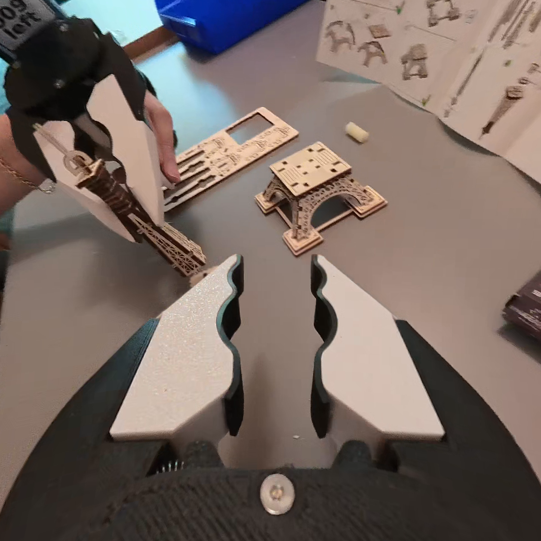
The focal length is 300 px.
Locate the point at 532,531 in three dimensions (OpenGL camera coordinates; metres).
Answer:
(0.043, -0.042, -0.046)

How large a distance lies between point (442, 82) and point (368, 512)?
0.335m

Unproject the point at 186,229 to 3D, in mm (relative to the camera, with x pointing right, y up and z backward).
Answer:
(-80, 38, -294)

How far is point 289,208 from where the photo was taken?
269 mm

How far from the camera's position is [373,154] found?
0.277 m

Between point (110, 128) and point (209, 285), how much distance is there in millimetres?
145

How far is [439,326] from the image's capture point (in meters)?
0.174

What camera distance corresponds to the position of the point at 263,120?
368 mm

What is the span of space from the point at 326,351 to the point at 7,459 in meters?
0.257

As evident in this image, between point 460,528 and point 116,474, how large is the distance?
0.192ft

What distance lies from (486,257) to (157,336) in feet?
0.662

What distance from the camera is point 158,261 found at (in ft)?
0.913

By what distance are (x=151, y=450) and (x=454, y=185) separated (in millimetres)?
258

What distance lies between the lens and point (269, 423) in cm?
17.0

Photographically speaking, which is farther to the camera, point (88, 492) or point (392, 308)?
point (392, 308)

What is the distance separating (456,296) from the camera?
181 mm

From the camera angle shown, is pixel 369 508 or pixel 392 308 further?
pixel 392 308

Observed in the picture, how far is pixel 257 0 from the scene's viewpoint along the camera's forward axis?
517 millimetres

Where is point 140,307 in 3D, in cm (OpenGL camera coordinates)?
(-10.7, -3.2, -25.2)

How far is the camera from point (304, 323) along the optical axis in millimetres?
200
